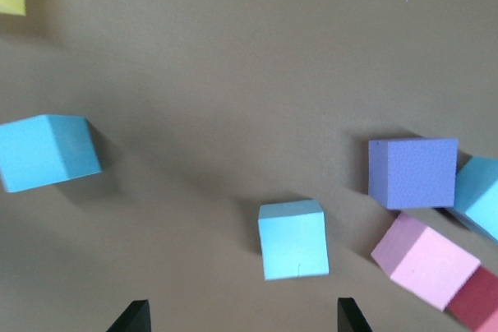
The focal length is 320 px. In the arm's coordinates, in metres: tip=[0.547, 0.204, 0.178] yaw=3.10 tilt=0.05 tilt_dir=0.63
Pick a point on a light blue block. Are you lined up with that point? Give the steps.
Light blue block: pixel (490, 191)
Going straight down, the gripper lands at: (257, 233)
Offset right in the image ≈ 0.210 m
Offset up in the image ≈ 0.037 m
Image right, in the arm's axes = (cos(yaw), sin(yaw)) = (cos(3.10), sin(3.10)) = (-0.999, 0.042)
Image up, in the arm's axes = (-sin(yaw), cos(yaw)) = (-0.042, -0.999)
Move = offset right × image right + offset up × image up = 0.210 × (-0.999, 0.042) + 0.037 × (-0.042, -0.999) = (-0.211, -0.028) m
Goal = tip + move = (0.547, 0.204) + (-0.211, -0.028) = (0.336, 0.176) m
Length of the move = √((-0.211)² + (-0.028)²) = 0.213 m
Lined up (within 0.02 m)? 0.213 ≥ 0.02, so no
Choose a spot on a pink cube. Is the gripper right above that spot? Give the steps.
Pink cube: pixel (421, 260)
Going straight down, the gripper lands at: (257, 233)
Offset right in the image ≈ 0.152 m
Offset up in the image ≈ -0.029 m
Image right, in the arm's axes = (cos(yaw), sin(yaw)) = (cos(3.10), sin(3.10)) = (-0.999, 0.042)
Image up, in the arm's axes = (-sin(yaw), cos(yaw)) = (-0.042, -0.999)
Move = offset right × image right + offset up × image up = 0.152 × (-0.999, 0.042) + (-0.029) × (-0.042, -0.999) = (-0.151, 0.035) m
Goal = tip + move = (0.547, 0.204) + (-0.151, 0.035) = (0.396, 0.239) m
Length of the move = √((-0.151)² + 0.035²) = 0.155 m
Lined up (within 0.02 m)? 0.155 ≥ 0.02, so no
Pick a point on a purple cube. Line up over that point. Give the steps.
Purple cube: pixel (412, 170)
Going straight down, the gripper lands at: (257, 233)
Offset right in the image ≈ 0.137 m
Offset up in the image ≈ 0.057 m
Image right, in the arm's axes = (cos(yaw), sin(yaw)) = (cos(3.10), sin(3.10)) = (-0.999, 0.042)
Image up, in the arm's axes = (-sin(yaw), cos(yaw)) = (-0.042, -0.999)
Move = offset right × image right + offset up × image up = 0.137 × (-0.999, 0.042) + 0.057 × (-0.042, -0.999) = (-0.139, -0.051) m
Goal = tip + move = (0.547, 0.204) + (-0.139, -0.051) = (0.408, 0.153) m
Length of the move = √((-0.139)² + (-0.051)²) = 0.148 m
Already lined up (within 0.02 m)? 0.148 ≥ 0.02, so no
